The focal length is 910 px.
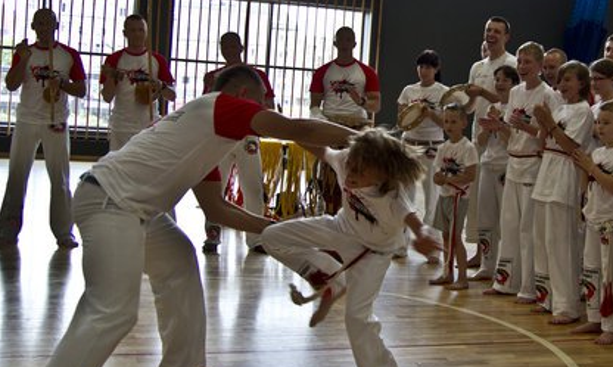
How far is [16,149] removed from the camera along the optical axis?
7486 millimetres

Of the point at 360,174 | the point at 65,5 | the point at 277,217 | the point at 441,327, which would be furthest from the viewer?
the point at 65,5

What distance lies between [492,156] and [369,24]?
8.59m

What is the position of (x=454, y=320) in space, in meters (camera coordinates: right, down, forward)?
(0.92, 0.85, 5.59)

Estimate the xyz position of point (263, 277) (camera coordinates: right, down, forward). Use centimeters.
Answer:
(-32, 70, 678)

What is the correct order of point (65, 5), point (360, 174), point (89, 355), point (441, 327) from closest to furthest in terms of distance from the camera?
1. point (89, 355)
2. point (360, 174)
3. point (441, 327)
4. point (65, 5)

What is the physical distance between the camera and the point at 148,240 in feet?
13.1

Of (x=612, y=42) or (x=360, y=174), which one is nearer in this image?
(x=360, y=174)

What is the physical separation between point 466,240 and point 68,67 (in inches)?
147

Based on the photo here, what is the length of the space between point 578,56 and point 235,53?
925cm

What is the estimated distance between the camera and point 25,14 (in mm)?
14462

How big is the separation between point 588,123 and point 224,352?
270 centimetres

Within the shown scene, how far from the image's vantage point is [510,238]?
638 centimetres

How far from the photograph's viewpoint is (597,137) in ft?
18.9

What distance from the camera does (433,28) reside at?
50.3 feet

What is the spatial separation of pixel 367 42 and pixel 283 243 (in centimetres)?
1133

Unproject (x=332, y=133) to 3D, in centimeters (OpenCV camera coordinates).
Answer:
(10, -18, 336)

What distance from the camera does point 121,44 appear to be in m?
15.0

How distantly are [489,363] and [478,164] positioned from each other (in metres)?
2.56

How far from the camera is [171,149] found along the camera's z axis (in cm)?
350

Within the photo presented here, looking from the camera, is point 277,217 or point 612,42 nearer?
point 612,42

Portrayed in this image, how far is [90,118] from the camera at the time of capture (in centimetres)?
1507

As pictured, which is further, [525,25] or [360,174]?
[525,25]
